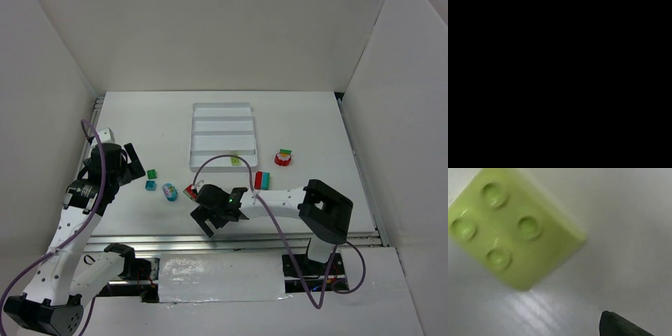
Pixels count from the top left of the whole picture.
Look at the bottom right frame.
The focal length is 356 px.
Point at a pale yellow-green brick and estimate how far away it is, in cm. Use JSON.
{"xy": [512, 222], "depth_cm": 11.9}
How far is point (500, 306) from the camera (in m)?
0.157
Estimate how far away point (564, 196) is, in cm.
13.4
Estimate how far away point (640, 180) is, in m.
0.130
